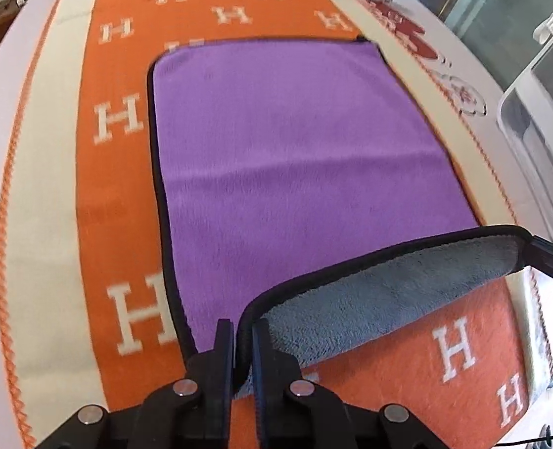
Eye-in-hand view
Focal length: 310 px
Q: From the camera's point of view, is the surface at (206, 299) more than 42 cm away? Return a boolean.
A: False
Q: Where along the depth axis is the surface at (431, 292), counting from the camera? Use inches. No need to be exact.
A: 6
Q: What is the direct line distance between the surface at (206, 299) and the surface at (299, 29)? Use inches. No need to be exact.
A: 14
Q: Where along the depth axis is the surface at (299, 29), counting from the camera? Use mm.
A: 342
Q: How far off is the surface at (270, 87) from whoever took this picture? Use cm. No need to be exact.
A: 27
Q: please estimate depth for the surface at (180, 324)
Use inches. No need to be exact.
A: 7
